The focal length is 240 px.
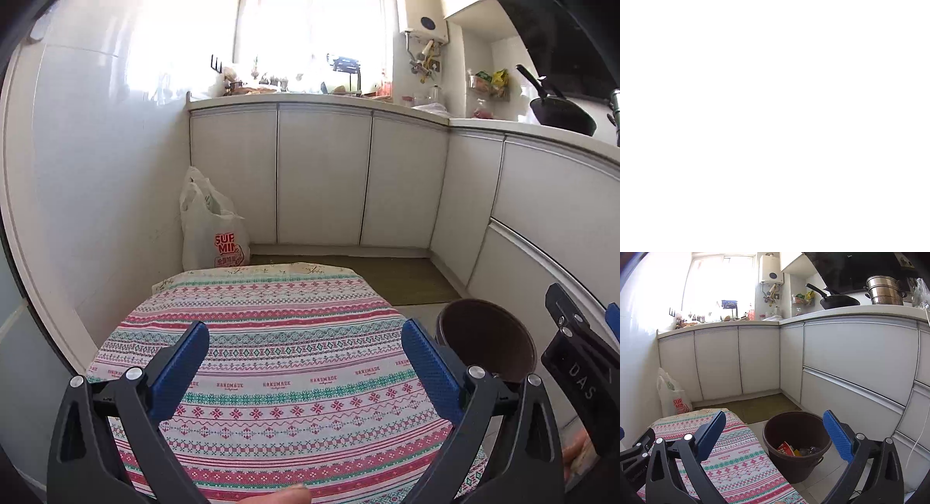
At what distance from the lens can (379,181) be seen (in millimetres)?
998

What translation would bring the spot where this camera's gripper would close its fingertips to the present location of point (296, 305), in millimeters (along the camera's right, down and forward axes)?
(-20, 65, 353)

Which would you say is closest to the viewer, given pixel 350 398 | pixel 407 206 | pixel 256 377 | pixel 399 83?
pixel 350 398

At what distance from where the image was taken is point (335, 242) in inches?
44.98

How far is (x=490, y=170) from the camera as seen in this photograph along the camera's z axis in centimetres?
64.9

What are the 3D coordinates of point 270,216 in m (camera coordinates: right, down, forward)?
(-0.162, -0.179, 1.064)

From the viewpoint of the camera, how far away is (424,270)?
1.12m

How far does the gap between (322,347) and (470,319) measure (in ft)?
1.23

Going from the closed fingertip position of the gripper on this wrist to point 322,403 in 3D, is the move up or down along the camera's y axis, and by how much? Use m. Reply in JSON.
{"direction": "down", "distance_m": 0.170}

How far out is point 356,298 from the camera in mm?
509

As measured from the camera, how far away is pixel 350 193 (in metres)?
1.02

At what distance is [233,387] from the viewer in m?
0.30

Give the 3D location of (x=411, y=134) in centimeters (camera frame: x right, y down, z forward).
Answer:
(47.0, -54.3, 89.3)

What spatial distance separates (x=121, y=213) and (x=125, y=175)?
112mm

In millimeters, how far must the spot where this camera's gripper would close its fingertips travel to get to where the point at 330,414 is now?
231

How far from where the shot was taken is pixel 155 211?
69.3 centimetres

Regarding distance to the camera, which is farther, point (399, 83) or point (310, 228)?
point (399, 83)

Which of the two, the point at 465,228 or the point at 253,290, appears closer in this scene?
the point at 253,290

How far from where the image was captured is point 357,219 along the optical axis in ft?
3.56

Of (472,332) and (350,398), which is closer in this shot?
(350,398)

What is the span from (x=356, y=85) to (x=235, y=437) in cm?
156.3

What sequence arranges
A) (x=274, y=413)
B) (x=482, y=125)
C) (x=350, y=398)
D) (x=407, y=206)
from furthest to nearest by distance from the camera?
(x=407, y=206) > (x=482, y=125) > (x=350, y=398) > (x=274, y=413)

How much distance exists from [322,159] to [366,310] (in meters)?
0.71

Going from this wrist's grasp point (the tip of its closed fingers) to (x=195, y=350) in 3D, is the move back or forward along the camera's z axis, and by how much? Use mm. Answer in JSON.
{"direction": "back", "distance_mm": 39}

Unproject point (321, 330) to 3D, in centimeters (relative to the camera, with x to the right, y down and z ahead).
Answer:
(2.8, 13.5, 41.9)

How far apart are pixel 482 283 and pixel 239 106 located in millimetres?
1199

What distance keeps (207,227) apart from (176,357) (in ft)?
2.81
